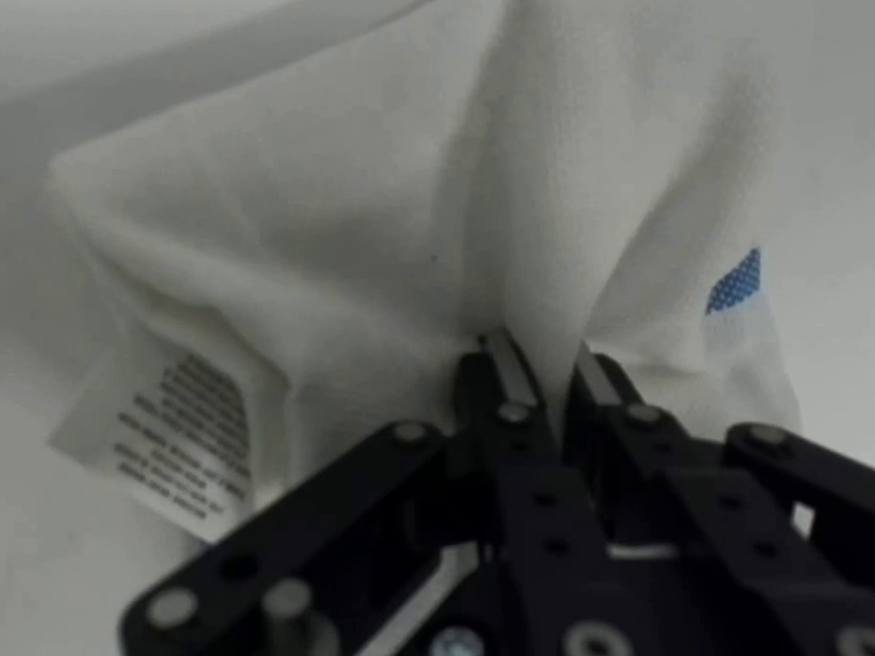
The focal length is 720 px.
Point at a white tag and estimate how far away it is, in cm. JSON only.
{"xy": [151, 428], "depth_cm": 16.2}
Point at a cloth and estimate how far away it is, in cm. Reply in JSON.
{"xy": [505, 168], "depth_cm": 15.2}
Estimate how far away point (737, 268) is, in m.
0.173
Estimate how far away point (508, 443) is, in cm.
12.1
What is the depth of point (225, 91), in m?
0.148
